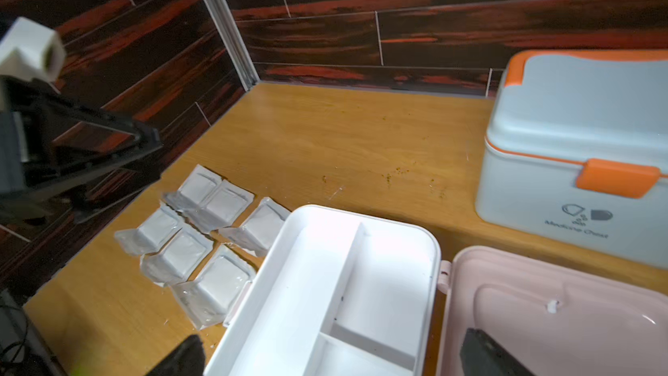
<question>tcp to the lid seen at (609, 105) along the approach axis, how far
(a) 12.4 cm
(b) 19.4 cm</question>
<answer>(b) 19.4 cm</answer>
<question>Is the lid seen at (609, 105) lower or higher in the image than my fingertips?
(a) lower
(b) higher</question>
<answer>(b) higher</answer>
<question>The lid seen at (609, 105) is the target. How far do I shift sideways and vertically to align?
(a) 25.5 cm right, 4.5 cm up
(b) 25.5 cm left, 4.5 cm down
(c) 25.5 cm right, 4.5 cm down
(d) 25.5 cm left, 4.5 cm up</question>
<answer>(a) 25.5 cm right, 4.5 cm up</answer>
